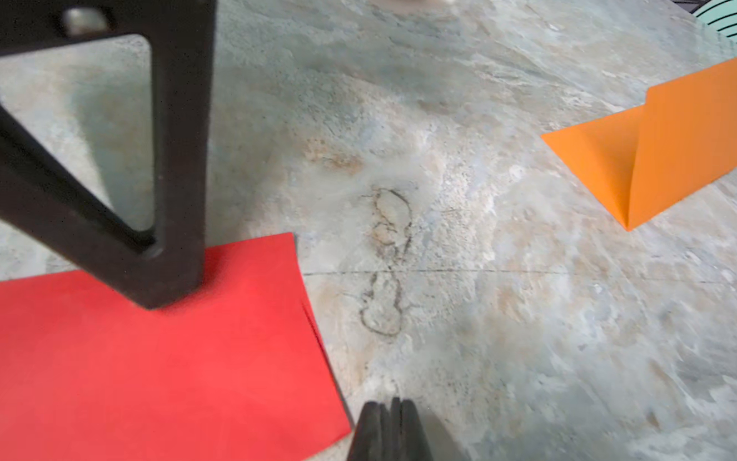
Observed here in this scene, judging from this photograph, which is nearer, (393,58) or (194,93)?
(194,93)

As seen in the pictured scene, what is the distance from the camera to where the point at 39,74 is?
0.148m

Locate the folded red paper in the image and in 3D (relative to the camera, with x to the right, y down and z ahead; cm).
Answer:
(58,397), at (-7.3, 3.6, 9.2)

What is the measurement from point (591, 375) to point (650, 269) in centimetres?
6.4

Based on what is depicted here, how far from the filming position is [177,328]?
0.104 meters

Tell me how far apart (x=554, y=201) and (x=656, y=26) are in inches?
10.93

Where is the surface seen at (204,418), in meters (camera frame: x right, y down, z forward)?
(-0.040, 0.043, 0.094)

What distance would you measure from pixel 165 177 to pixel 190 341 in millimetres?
43

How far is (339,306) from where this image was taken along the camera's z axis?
0.117 m

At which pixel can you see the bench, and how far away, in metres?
(532,352), 0.122 metres

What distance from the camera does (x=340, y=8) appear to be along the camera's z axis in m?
0.223

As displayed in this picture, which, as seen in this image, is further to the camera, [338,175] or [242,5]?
[242,5]

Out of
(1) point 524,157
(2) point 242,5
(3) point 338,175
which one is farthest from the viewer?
(2) point 242,5

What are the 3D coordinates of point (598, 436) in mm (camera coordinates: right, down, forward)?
(69, 58, 112)

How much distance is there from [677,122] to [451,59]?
116mm

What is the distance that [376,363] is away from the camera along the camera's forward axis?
0.110 meters

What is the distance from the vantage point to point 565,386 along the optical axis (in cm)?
11.8

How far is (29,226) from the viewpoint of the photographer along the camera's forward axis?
0.256 feet

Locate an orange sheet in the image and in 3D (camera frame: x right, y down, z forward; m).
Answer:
(670, 148), at (0.138, -0.035, 0.164)

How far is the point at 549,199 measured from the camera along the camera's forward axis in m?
0.166
